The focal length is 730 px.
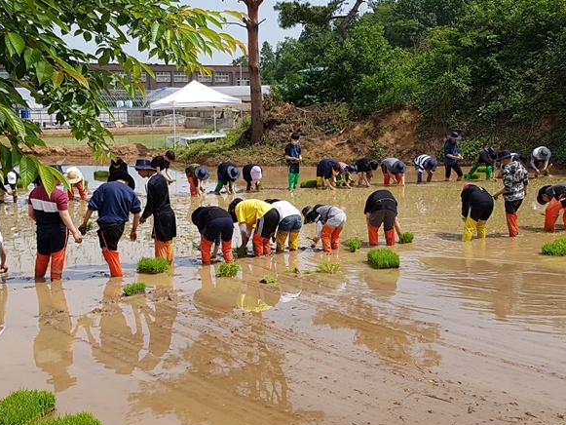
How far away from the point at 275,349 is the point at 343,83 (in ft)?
87.0

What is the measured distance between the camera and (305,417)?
526 centimetres

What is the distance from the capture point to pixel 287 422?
518 centimetres

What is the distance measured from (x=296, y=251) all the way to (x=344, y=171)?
878cm

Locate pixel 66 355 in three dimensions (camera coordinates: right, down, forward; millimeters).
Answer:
(-2018, 1331, 6840)

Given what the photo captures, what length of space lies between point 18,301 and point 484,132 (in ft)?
70.7

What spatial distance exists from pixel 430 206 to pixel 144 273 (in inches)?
330

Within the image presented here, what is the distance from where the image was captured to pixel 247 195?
63.8ft

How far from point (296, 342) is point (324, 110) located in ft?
83.0

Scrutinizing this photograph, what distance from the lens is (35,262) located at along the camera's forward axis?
428 inches

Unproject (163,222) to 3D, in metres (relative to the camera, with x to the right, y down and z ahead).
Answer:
(-1.76, 0.15, 10.72)

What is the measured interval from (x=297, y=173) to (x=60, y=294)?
474 inches

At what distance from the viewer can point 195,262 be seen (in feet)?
36.7

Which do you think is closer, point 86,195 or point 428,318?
point 428,318

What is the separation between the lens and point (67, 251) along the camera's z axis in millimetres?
12354

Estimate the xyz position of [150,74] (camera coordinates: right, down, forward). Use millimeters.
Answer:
(-749, -780, 4115)

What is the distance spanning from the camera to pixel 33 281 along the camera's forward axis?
33.3 ft

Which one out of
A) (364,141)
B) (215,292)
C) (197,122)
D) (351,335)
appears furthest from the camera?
(197,122)

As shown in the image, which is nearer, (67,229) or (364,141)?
(67,229)

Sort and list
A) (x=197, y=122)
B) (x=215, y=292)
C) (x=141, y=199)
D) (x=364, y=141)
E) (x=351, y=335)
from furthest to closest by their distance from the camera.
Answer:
(x=197, y=122) > (x=364, y=141) > (x=141, y=199) > (x=215, y=292) > (x=351, y=335)

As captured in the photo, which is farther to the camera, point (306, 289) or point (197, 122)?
point (197, 122)

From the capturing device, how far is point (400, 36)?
69741mm

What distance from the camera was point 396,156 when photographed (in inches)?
1118
